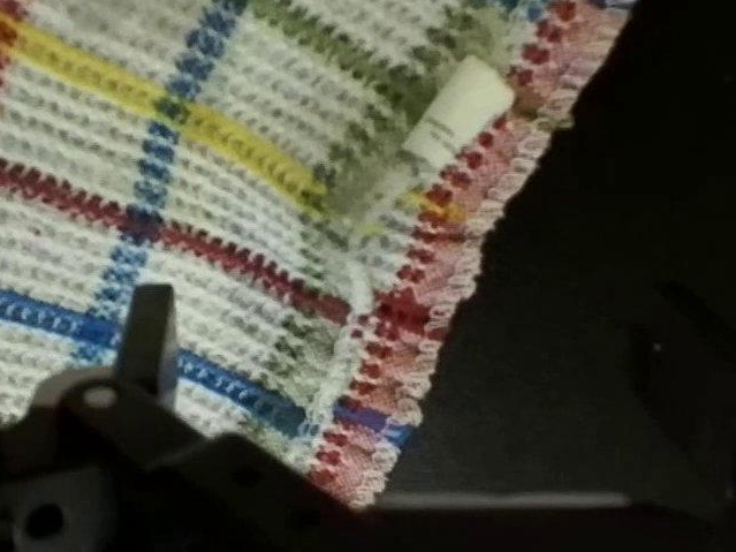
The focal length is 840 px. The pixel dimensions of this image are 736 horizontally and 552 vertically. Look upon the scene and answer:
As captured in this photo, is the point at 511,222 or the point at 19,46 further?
the point at 511,222

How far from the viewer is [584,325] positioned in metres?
0.212

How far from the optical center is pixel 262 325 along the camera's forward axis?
0.652 ft

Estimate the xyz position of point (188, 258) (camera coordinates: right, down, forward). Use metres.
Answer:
(-0.042, -0.004, 0.192)

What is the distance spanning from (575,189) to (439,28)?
0.049 metres

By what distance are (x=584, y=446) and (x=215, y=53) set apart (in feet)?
0.433

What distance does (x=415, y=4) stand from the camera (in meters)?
0.184

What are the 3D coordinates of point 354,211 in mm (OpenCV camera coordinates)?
(-4, -15, 196)

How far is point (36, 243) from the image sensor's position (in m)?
0.177

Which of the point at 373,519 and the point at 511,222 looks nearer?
the point at 373,519

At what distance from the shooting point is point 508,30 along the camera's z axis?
18.8 cm

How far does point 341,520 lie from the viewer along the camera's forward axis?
0.086 m

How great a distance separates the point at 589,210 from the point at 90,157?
114 mm

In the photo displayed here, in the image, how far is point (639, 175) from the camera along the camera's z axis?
203 mm

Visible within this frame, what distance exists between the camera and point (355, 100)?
18.8 centimetres

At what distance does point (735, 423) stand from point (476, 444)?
3.44 inches

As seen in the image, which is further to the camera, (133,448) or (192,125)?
(192,125)

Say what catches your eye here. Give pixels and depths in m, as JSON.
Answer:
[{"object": "white tag", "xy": [461, 108], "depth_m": 0.192}]
